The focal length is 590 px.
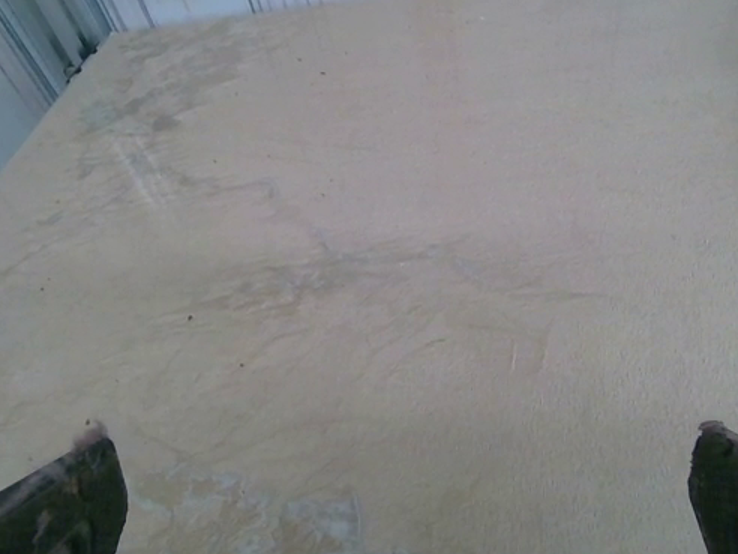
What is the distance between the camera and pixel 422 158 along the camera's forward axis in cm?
27.0

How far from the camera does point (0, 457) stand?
204 mm

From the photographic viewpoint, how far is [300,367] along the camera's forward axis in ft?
0.673

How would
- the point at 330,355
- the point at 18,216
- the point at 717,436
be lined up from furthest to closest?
the point at 18,216
the point at 330,355
the point at 717,436

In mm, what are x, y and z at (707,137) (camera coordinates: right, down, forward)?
(146, -60, 242)

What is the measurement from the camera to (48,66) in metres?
0.459

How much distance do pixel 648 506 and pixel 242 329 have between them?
0.146 m

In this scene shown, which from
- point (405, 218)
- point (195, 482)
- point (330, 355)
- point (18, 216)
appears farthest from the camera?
point (18, 216)

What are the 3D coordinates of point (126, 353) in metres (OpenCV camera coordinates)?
(-0.091, 0.029, 0.224)

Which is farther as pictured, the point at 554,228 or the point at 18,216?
the point at 18,216

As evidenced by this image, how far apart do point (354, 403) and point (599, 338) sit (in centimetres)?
8.3

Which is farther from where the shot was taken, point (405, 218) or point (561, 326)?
point (405, 218)

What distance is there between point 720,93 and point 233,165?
0.235 metres

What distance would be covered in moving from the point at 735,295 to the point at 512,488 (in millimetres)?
102

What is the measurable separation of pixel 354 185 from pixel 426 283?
2.73 inches

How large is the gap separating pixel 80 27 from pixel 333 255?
1.215ft

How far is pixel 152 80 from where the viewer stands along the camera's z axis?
1.230 feet

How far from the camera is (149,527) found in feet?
0.581

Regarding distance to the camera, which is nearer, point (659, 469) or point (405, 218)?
point (659, 469)

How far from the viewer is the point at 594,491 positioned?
15.8 centimetres

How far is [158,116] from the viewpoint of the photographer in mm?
342

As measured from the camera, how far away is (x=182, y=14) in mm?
468

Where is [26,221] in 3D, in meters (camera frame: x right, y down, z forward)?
(-0.170, -0.028, 0.295)
